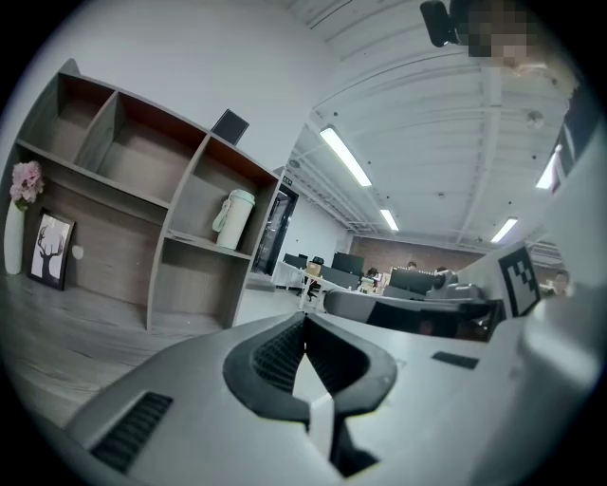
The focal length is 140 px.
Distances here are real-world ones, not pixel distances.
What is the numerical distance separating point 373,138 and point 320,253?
3495 mm

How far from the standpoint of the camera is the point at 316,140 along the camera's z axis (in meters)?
2.010

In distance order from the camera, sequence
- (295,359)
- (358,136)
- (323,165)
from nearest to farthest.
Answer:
(295,359)
(358,136)
(323,165)

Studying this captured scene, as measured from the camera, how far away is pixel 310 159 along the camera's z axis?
249.5 cm

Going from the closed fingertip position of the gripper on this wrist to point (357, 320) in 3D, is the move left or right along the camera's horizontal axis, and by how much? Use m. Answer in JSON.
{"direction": "right", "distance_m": 0.028}

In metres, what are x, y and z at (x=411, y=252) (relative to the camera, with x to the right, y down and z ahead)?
(3.608, 0.294, 4.069)

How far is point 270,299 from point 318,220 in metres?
2.690

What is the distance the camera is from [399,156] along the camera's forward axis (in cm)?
176.1

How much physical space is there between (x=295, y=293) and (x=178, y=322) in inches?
146.02

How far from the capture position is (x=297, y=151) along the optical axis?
7.521 feet

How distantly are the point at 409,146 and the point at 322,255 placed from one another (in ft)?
12.240

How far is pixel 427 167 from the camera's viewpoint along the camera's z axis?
1686 mm

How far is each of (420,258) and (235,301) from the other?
17.260 ft

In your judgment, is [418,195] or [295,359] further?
[418,195]

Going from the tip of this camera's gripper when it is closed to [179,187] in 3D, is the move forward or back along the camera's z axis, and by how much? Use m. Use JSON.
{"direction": "forward", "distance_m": 0.155}

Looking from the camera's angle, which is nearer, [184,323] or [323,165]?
[184,323]

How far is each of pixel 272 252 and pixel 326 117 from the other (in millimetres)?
3122

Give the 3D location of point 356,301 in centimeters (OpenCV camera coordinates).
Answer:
(3.6, 3.9, 8.8)

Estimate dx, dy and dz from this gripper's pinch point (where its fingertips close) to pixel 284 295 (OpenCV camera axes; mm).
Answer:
(-454, 1247, 3291)

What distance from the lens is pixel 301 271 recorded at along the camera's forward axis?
116.19 inches

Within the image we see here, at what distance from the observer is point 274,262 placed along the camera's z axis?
3602mm

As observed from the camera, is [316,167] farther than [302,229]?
No

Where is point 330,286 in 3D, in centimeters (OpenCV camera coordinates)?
(49.5, 75.2, 241.1)

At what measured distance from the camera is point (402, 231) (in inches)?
167.38

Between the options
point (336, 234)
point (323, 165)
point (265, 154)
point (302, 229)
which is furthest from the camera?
point (336, 234)

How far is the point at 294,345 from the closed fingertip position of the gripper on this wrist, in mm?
32

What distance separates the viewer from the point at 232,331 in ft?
0.220
